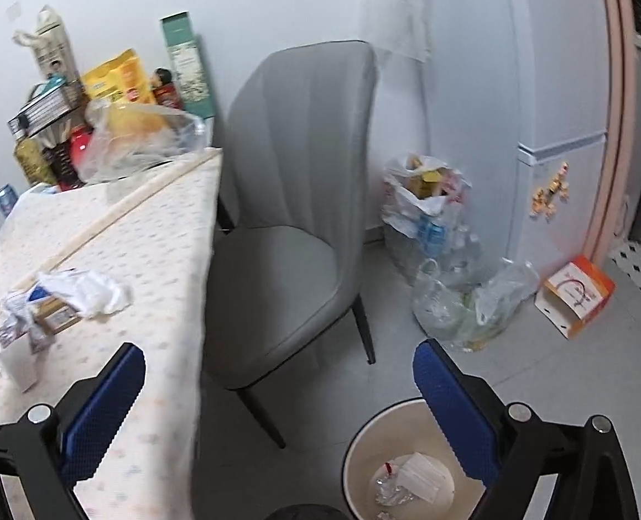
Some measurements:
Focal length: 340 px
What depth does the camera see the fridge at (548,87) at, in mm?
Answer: About 603 millimeters.
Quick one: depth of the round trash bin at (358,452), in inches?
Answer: About 18.7 inches.
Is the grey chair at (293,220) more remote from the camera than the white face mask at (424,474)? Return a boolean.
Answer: True
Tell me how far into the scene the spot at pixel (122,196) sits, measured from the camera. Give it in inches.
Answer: About 22.0 inches.
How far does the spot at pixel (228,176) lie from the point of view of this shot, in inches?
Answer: About 44.1 inches.
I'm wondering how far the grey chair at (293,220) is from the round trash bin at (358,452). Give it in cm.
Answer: About 60.2 centimeters.
